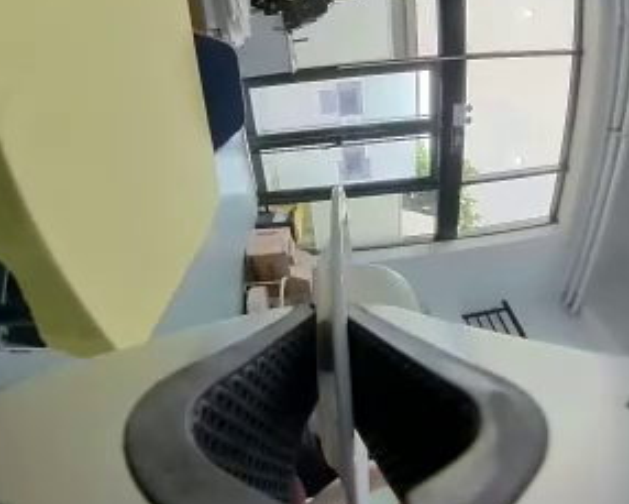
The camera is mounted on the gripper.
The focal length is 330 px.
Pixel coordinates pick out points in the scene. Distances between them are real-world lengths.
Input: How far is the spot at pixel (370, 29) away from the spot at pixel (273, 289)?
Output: 3.11 m
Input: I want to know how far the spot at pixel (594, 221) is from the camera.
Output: 4.00 m
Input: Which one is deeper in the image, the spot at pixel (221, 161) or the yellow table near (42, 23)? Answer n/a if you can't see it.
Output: The spot at pixel (221, 161)
